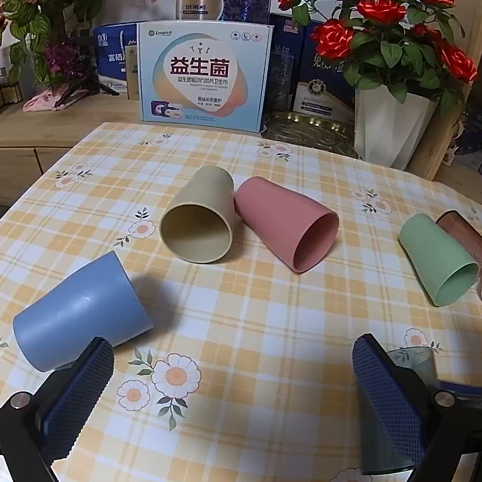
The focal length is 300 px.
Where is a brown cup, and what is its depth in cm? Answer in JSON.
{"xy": [451, 222], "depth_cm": 31.2}
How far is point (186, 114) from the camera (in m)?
0.593
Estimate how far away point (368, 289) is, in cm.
30.0
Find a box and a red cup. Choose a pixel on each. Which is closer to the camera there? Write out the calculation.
Box: pixel (202, 72), depth ≈ 51.8 cm
Red cup: pixel (299, 229), depth ≈ 26.5 cm
Compare the depths: 26.5 < 51.8
Closer: red cup
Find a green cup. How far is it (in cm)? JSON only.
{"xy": [446, 270], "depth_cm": 25.5}
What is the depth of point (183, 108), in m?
0.583
